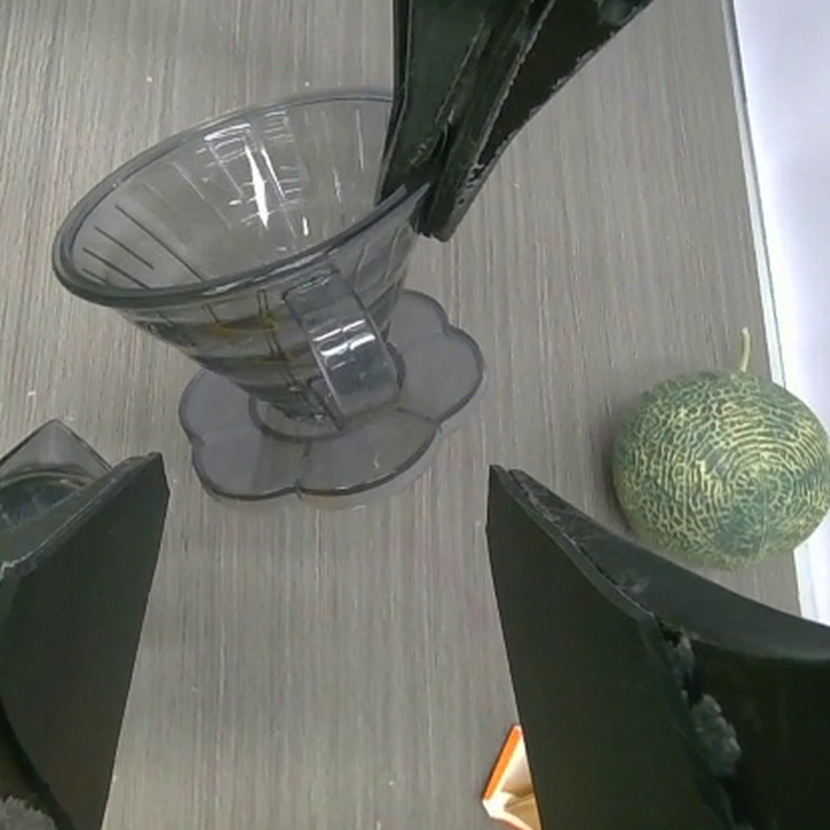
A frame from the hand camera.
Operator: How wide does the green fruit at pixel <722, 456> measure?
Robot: 11.7 centimeters
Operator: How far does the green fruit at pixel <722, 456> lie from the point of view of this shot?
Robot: 42.3 centimeters
